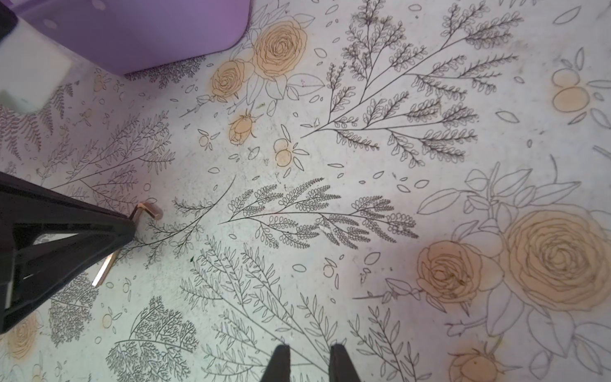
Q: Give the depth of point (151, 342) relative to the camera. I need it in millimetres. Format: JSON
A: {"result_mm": 174}
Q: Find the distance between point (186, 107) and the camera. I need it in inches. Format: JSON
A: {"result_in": 8.1}
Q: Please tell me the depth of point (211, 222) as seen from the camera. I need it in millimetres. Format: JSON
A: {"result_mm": 177}
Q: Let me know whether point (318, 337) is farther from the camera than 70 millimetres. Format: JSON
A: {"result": true}
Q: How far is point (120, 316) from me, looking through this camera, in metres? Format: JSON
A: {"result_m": 0.188}
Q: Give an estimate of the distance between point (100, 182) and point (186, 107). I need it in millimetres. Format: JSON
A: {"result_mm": 94}
